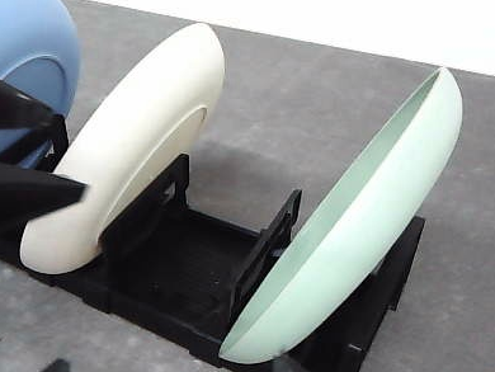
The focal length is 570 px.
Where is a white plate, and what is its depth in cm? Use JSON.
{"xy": [151, 117], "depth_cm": 31.9}
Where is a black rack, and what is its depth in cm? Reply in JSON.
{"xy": [179, 269], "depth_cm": 44.8}
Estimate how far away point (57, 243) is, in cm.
34.7
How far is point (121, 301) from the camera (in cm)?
41.3
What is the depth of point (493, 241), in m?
0.46
